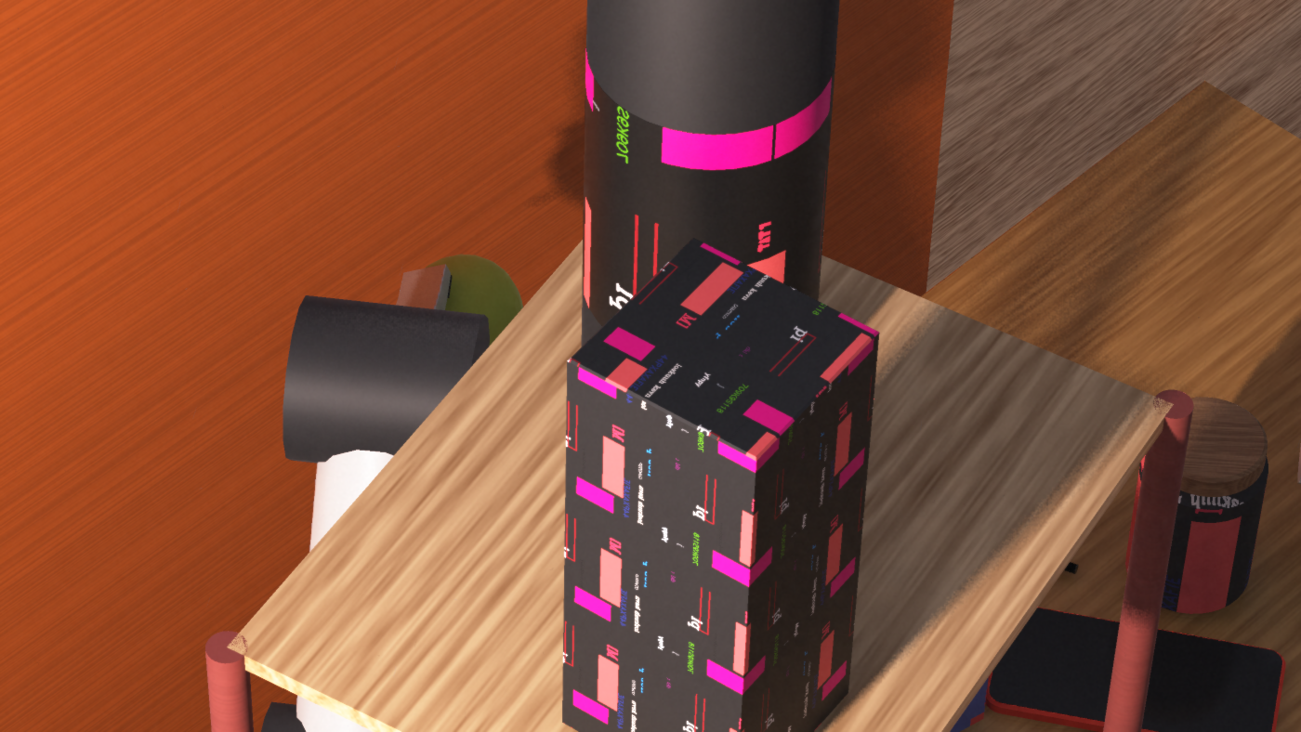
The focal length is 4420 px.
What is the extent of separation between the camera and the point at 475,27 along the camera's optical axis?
8.035ft

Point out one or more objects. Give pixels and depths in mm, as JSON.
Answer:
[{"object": "box", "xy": [715, 504], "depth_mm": 1409}, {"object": "phone", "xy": [1181, 685], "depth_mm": 2350}]

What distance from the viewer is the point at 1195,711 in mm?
2338

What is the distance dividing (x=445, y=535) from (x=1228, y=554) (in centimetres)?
84.9

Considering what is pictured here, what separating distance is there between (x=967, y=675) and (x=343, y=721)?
572 mm

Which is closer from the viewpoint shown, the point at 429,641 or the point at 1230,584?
the point at 429,641

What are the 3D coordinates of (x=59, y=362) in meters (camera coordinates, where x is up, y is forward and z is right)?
(0.002, 2.321, -0.311)

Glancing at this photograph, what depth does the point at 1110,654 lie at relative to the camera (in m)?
2.364

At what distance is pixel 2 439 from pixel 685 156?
2.848 ft

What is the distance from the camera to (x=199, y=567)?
8.297ft

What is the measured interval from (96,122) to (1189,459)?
1.959 ft

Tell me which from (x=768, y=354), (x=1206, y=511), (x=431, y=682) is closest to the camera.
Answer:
(x=768, y=354)

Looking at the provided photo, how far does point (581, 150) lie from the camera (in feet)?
8.536

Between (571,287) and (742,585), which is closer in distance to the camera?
(742,585)

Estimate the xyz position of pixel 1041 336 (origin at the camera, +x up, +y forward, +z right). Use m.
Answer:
(0.017, 2.540, 0.225)

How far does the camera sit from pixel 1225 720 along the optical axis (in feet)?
7.656

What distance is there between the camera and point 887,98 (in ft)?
9.358

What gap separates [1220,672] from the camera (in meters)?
2.357
